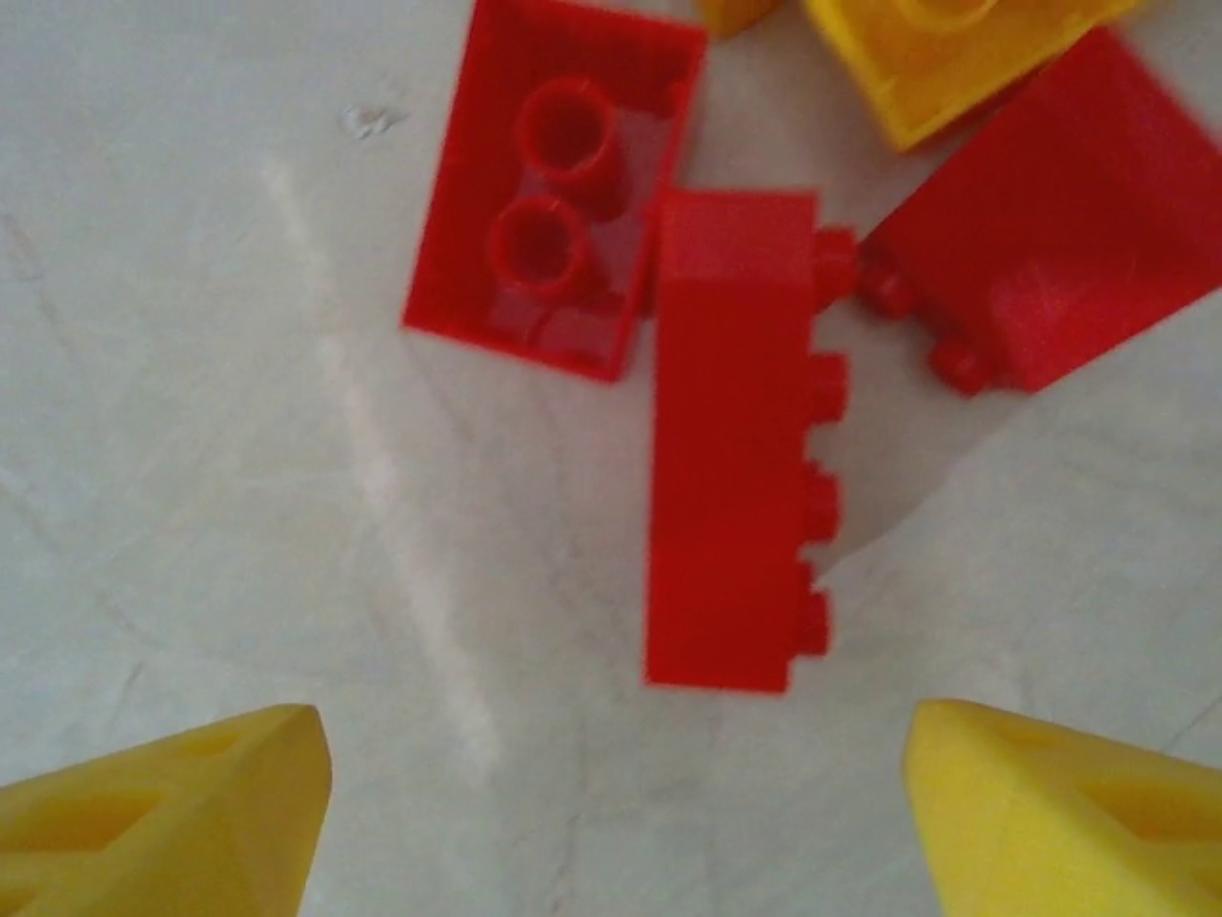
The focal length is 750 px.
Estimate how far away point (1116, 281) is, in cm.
8.9
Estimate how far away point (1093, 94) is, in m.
0.083
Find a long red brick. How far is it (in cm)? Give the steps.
Location: (726, 442)
Edges: (741, 689), (756, 193)
Apparent size = √((756 − 741)² + (689 − 193)²) = 496 px
Real size ≈ 6.2 cm
Distance = focal length × real size ÷ apparent size = 750 × 6.2 ÷ 496 = 9.4 cm
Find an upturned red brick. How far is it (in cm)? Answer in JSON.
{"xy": [554, 182], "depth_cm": 10.2}
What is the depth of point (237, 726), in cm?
8.4
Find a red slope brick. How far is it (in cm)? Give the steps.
Location: (1053, 213)
Edges: (967, 145), (1144, 329)
Apparent size = √((1144 − 967)² + (329 − 145)²) = 255 px
Real size ≈ 3.1 cm
Distance = focal length × real size ÷ apparent size = 750 × 3.1 ÷ 255 = 9.1 cm
